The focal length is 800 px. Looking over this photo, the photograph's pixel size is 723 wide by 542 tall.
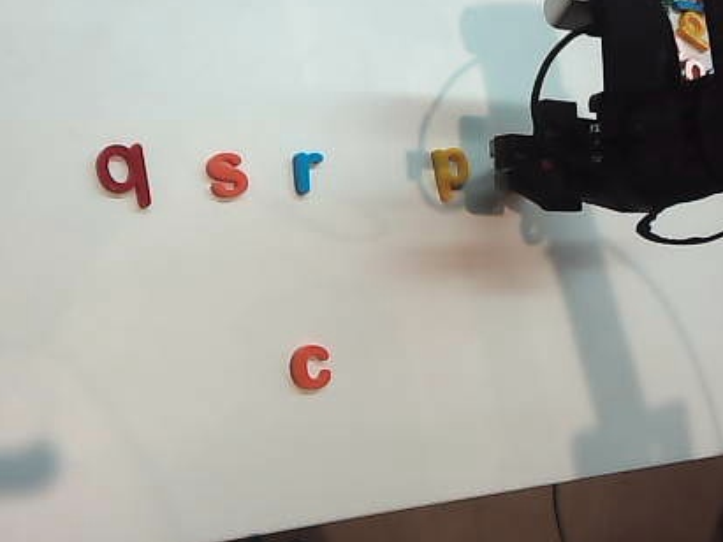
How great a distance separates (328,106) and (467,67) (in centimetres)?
10.9

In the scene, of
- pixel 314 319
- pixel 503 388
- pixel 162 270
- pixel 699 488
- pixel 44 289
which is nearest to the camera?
pixel 44 289

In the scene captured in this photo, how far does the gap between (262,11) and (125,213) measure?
142 mm

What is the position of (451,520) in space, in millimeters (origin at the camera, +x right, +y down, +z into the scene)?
(145, 404, 1314)

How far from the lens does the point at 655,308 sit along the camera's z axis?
1.860ft

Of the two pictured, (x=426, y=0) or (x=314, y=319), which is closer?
(x=314, y=319)

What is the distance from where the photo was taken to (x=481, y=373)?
1.597 feet

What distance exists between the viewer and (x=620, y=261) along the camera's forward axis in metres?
0.556

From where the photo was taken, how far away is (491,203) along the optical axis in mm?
508

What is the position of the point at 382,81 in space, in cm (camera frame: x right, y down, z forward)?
(1.3, -11.4, 47.8)

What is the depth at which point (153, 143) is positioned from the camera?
405 millimetres

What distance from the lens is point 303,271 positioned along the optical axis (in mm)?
437

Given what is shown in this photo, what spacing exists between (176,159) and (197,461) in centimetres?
15.3

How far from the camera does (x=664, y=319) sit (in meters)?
0.570

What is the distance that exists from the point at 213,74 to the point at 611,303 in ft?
1.002

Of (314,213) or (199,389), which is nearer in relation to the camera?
(199,389)

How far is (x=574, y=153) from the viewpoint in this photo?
0.421 meters

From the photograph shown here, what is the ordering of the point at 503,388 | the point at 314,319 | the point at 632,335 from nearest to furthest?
the point at 314,319, the point at 503,388, the point at 632,335

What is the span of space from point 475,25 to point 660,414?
292 millimetres

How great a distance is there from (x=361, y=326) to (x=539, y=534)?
1.073 metres

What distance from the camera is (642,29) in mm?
428

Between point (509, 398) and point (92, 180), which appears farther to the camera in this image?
point (509, 398)

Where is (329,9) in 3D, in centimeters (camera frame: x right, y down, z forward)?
(-1.9, -15.4, 46.6)
